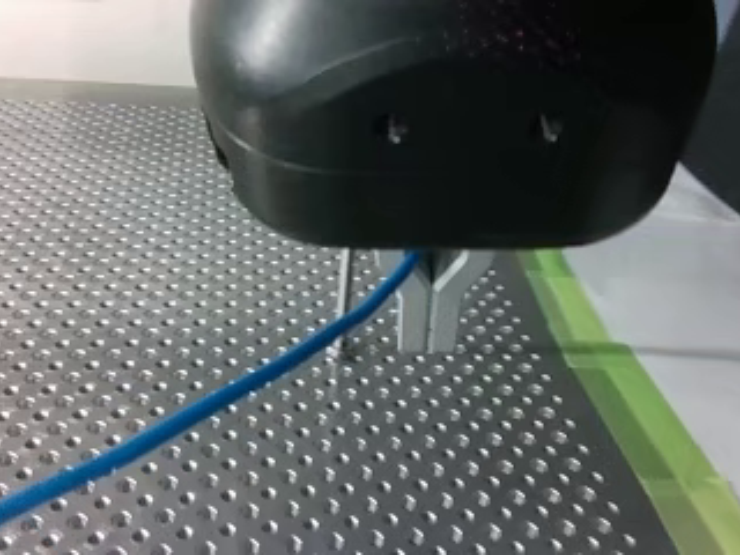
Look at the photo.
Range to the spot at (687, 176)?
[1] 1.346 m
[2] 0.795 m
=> 2
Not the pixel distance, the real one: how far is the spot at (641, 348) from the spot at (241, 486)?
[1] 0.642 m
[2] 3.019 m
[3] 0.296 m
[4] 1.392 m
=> 3
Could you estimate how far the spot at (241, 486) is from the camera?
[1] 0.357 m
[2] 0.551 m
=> 1
